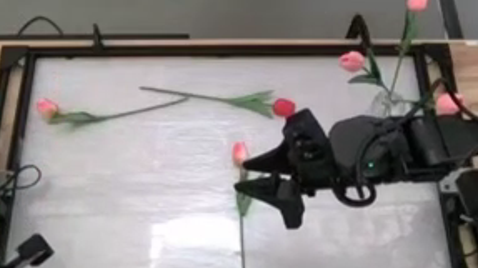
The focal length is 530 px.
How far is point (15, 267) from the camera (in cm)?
75.7
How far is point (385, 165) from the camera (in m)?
0.616
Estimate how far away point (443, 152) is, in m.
0.630
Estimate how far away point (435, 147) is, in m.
0.633
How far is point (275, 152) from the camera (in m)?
0.750
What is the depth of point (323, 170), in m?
0.675
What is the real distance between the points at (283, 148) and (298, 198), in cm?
12.1
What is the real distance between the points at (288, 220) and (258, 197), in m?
0.071
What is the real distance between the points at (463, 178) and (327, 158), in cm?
38.3
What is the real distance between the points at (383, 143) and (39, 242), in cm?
48.7
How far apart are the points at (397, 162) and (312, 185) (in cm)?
11.5
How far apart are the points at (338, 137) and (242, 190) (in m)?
0.170
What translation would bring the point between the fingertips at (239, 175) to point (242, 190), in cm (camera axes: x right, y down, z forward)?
0.3, 1.7, -3.2
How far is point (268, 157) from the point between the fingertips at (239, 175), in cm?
5.1
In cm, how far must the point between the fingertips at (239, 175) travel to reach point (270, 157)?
5.3
